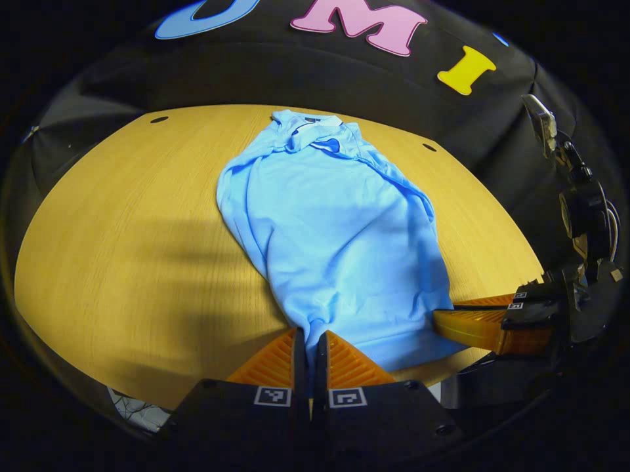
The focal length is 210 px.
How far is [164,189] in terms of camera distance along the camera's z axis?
8.17 inches

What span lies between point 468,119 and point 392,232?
2.543 ft

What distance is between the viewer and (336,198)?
0.828ft

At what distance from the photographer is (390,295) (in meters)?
0.178

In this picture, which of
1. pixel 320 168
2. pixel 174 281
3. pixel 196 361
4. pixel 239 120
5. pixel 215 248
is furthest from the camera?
pixel 239 120

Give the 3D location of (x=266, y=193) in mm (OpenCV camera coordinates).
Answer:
(-56, -56, 233)

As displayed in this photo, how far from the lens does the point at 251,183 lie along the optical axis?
231 mm

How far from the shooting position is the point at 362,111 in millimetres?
553

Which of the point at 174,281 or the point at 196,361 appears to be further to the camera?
the point at 174,281

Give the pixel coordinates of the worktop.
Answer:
(124, 249)

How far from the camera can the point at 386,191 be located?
28.2 centimetres

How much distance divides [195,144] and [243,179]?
0.535ft

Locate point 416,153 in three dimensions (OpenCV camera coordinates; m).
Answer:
(0.270, -0.253, 0.474)

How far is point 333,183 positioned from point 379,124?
514mm

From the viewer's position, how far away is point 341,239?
0.693ft

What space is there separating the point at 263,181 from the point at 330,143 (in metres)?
0.159

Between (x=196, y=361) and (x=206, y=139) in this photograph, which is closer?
(x=196, y=361)

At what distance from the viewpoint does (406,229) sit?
0.236m
